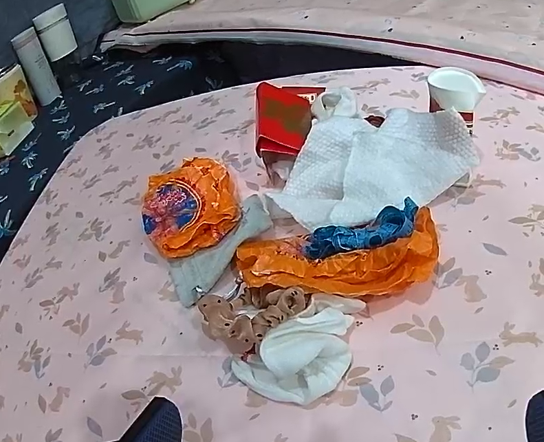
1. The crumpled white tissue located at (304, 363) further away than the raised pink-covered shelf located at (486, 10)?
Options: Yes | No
No
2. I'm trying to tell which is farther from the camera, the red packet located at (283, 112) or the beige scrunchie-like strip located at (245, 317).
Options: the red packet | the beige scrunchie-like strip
the red packet
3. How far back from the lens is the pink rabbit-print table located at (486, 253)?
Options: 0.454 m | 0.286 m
0.286 m
